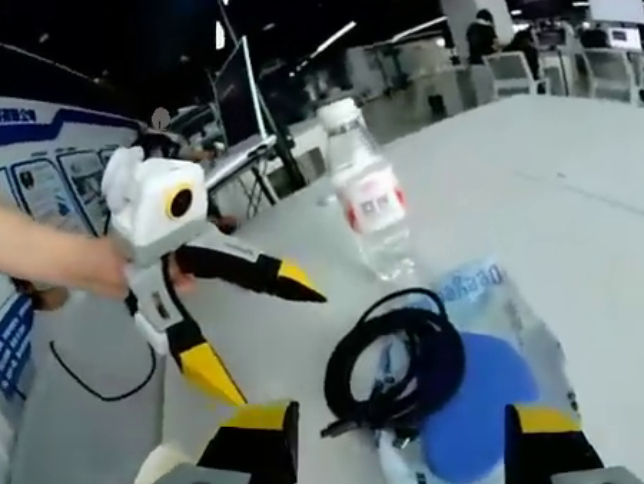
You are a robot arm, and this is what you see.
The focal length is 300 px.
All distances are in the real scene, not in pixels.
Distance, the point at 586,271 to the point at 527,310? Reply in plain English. It's about 8.4 cm.
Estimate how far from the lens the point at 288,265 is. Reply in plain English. About 26.6 cm.
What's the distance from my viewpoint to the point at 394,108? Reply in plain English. Close to 433.0 cm.
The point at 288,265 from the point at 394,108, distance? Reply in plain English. About 471.2 cm apart.
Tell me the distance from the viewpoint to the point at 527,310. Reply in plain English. Approximately 16.8 cm.
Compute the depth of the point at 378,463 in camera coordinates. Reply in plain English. About 15.1 cm from the camera.
